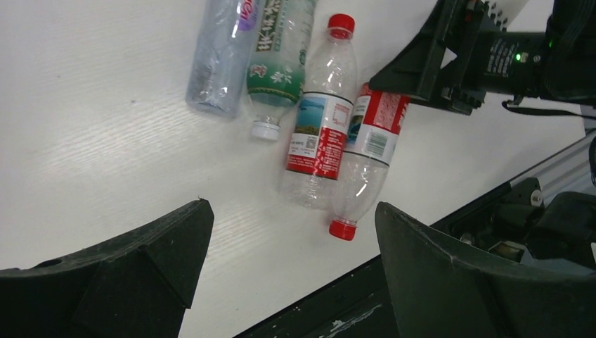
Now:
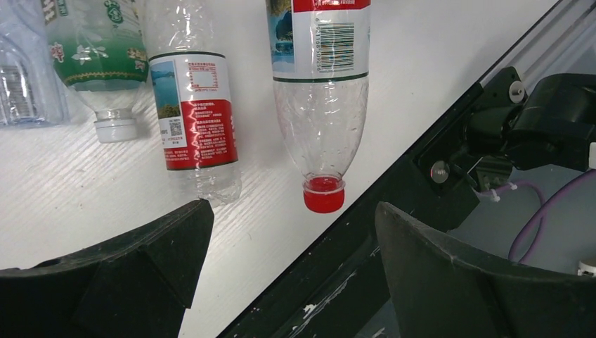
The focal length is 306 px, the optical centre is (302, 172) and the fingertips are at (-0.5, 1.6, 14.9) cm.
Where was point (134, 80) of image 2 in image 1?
[294, 102]
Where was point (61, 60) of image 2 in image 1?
[261, 76]
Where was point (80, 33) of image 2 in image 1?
[282, 64]
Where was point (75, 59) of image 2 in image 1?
[271, 78]
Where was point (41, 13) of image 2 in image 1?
[256, 44]
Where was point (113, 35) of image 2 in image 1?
[297, 71]
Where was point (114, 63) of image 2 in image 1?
[291, 88]
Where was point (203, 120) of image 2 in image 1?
[331, 144]
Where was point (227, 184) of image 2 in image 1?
[325, 194]
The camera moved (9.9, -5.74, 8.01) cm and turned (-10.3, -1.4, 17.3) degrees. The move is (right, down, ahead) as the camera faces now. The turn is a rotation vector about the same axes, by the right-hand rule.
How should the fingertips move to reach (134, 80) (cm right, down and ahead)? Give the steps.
Match in image 1: (294, 102)
Lens distortion: small
Without the rotation = (294, 102) rotated by (10.3, 1.4, -17.3) degrees = (271, 47)
Disparity in x = 271 - 134 = 137 px
Pixels from centre = 271 - 302 = -31 px
Depth = (focal length * move right - pixels from centre * move ahead) / disparity = (306 * 9.9 - (-31) * 8.01) / 137 = (3029.4 - (-248.31)) / 137 = 3277.71 / 137 = 23.9 cm
Right of the camera = (x - centre x) * depth / focal length = (134 - 302) * 23.9 / 306 = -13.1 cm
Down from the camera = (y - centre y) * depth / focal length = (80 - 172) * 23.9 / 306 = -7.2 cm
Offset = (right, down, depth) - fingertips = (-13.1, -7.2, 23.9) - (-0.5, 1.6, 14.9) = (-12.6, -8.8, 9.0) cm
Between the fingers? no
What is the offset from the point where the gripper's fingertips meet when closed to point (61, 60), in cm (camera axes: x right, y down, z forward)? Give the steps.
Match in image 1: (261, 76)
Lens distortion: small
Without the rotation = (261, 76) rotated by (10.3, 1.4, -17.3) degrees = (229, 30)
Disparity in x = 229 - 61 = 168 px
Pixels from centre = 229 - 302 = -73 px
Depth = (focal length * move right - pixels from centre * move ahead) / disparity = (306 * 9.9 - (-73) * 8.01) / 168 = (3029.4 - (-584.73)) / 168 = 3614.13 / 168 = 21.5 cm
Right of the camera: about -17.2 cm
Down from the camera: about -8.0 cm
Offset = (right, down, depth) - fingertips = (-17.2, -8.0, 21.5) - (-0.5, 1.6, 14.9) = (-16.7, -9.6, 6.6) cm
Between the fingers? no
